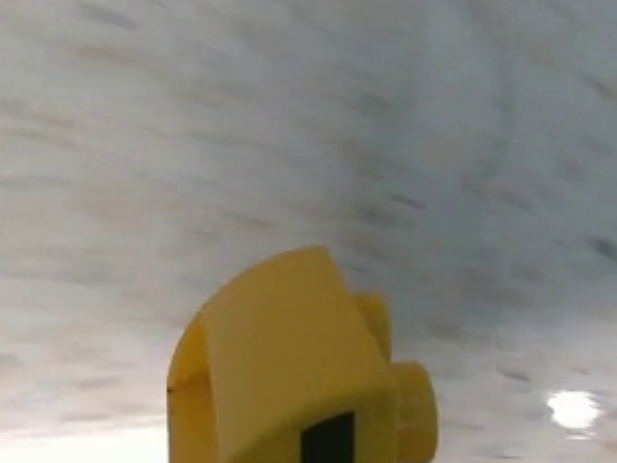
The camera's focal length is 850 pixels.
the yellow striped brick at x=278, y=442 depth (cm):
6.5
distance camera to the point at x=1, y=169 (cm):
12.6
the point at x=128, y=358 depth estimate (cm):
13.2
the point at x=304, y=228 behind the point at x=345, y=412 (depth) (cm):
6.1
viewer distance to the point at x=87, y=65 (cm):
12.2
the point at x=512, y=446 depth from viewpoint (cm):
13.3
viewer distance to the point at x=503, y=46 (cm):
12.0
